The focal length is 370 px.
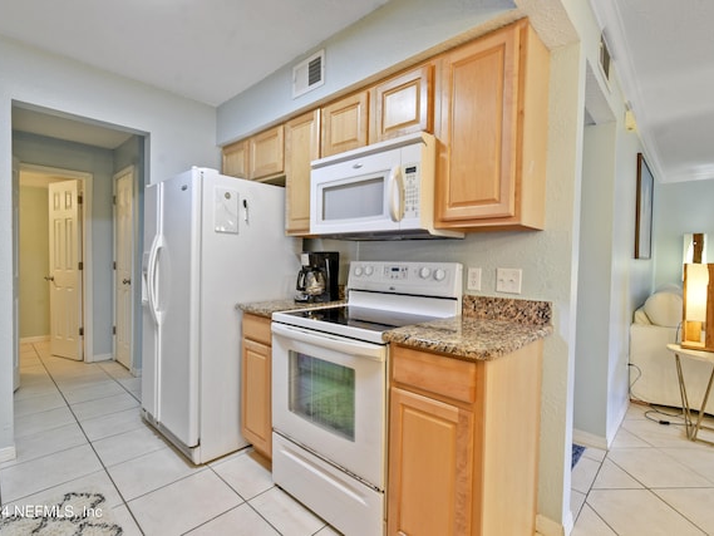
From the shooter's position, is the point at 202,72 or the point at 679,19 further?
the point at 202,72

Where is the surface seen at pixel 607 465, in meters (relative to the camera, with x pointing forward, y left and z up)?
(2.15, -1.50, -1.18)

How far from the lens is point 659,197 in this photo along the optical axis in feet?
17.3

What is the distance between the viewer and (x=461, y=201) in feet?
5.26

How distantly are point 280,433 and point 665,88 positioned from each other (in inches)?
136

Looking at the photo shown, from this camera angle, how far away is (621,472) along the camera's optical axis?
2.08m

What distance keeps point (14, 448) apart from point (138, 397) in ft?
3.22

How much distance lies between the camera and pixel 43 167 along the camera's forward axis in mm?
3845

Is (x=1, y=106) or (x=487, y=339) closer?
(x=487, y=339)

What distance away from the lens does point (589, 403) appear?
2355 millimetres

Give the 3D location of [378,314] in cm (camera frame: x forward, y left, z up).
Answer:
(195, -11, -25)

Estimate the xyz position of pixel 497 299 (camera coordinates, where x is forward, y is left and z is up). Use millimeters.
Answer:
(1737, -675, -150)

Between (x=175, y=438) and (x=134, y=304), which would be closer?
(x=175, y=438)

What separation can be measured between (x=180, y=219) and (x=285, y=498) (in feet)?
5.40

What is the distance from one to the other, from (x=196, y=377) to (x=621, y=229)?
292cm

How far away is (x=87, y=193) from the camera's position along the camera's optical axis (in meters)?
4.17

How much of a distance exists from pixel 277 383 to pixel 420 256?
3.41ft

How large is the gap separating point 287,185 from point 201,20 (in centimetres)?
101

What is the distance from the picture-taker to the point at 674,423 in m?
2.69

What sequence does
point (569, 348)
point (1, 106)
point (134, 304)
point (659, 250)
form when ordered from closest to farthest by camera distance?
point (569, 348) → point (1, 106) → point (134, 304) → point (659, 250)

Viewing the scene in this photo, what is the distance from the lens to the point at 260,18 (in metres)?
2.02

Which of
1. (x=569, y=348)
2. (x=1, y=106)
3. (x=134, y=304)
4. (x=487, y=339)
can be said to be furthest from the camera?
(x=134, y=304)

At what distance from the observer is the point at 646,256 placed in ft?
11.7
